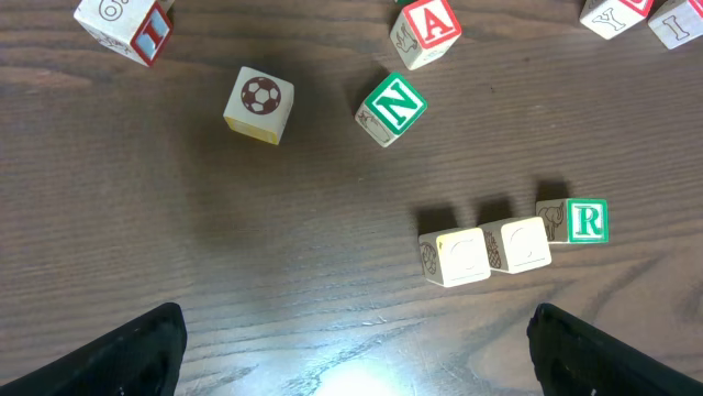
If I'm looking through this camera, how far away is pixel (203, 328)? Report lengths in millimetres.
207
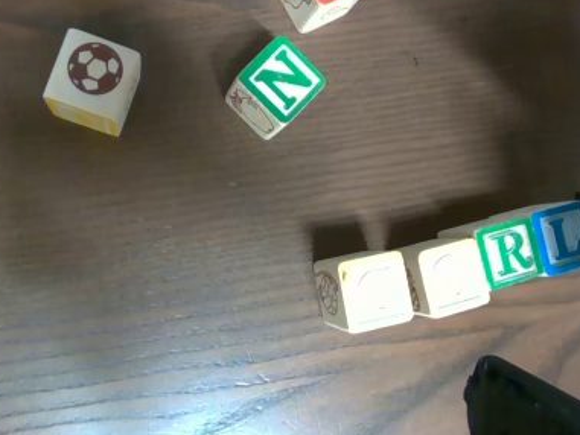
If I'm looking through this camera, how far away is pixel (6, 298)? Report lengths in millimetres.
196
